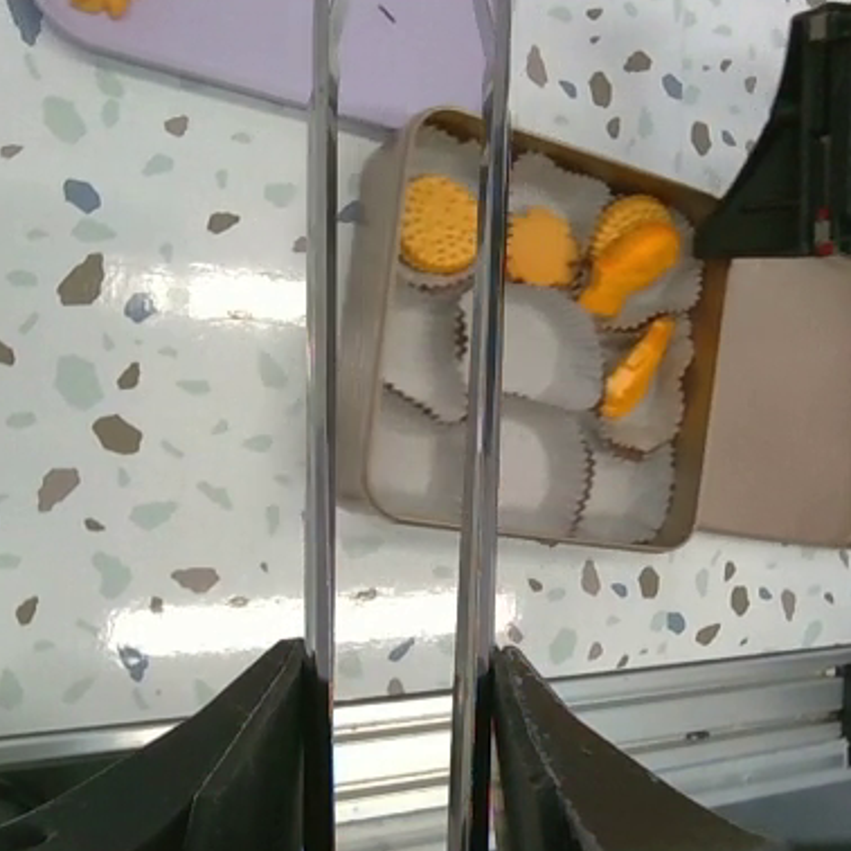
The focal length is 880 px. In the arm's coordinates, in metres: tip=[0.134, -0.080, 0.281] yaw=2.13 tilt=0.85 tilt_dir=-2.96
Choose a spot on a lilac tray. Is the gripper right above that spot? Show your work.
Lilac tray: pixel (210, 23)
Where the gripper would land: (186, 530)
Error right in the image ≈ 0.012 m
Error up in the image ≈ 0.226 m
Image right, in the arm's axes = (cos(yaw), sin(yaw)) = (cos(2.13), sin(2.13)) = (-0.531, 0.848)
Image up, in the arm's axes = (-sin(yaw), cos(yaw)) = (-0.848, -0.531)
Move = error right × image right + error up × image up = 0.012 × (-0.531, 0.848) + 0.226 × (-0.848, -0.531) = (-0.198, -0.110) m
New position = tip + move = (0.134, -0.080) + (-0.198, -0.110) = (-0.064, -0.190) m
Length of the move = √((-0.198)² + (-0.110)²) = 0.227 m
Lined up (within 0.02 m)? 0.227 ≥ 0.02, so no
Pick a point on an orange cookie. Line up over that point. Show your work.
Orange cookie: pixel (440, 208)
Where the gripper would land: (186, 530)
Error right in the image ≈ 0.118 m
Error up in the image ≈ 0.155 m
Image right, in the arm's axes = (cos(yaw), sin(yaw)) = (cos(2.13), sin(2.13)) = (-0.531, 0.848)
Image up, in the arm's axes = (-sin(yaw), cos(yaw)) = (-0.848, -0.531)
Move = error right × image right + error up × image up = 0.118 × (-0.531, 0.848) + 0.155 × (-0.848, -0.531) = (-0.194, 0.018) m
New position = tip + move = (0.134, -0.080) + (-0.194, 0.018) = (-0.060, -0.062) m
Length of the move = √((-0.194)² + 0.018²) = 0.195 m
Lined up already (within 0.02 m)? 0.195 ≥ 0.02, so no
